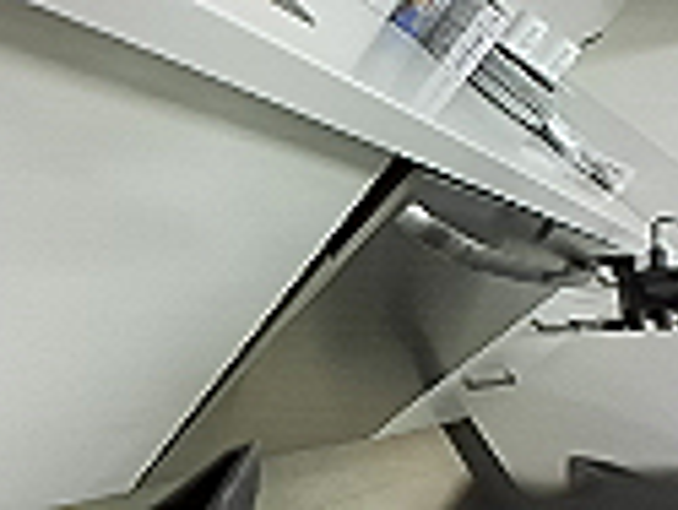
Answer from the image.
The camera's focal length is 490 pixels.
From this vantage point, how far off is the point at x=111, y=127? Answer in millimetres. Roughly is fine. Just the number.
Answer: 338
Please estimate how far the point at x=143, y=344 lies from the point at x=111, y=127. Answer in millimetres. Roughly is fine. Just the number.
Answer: 297
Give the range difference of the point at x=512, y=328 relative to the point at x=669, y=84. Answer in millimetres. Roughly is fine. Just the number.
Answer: -252
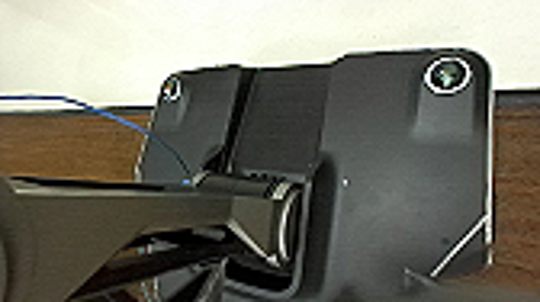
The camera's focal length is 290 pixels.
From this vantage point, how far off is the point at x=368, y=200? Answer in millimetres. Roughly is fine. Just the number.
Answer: 423
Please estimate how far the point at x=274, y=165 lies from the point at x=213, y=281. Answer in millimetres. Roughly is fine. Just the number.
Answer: 415
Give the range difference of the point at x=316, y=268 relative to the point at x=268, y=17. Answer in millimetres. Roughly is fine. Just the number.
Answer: -495
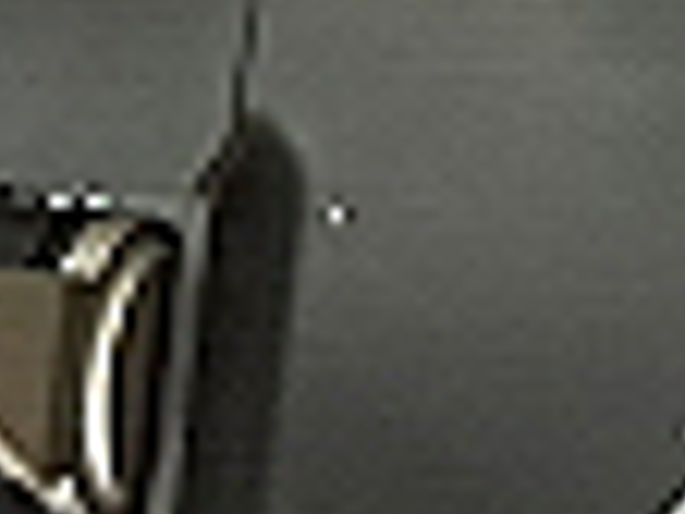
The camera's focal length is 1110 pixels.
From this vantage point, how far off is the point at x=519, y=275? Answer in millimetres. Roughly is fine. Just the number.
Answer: 453
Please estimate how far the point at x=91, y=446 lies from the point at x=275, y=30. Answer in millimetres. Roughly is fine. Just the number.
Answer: 200
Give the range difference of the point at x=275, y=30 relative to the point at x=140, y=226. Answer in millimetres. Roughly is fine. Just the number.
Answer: 70
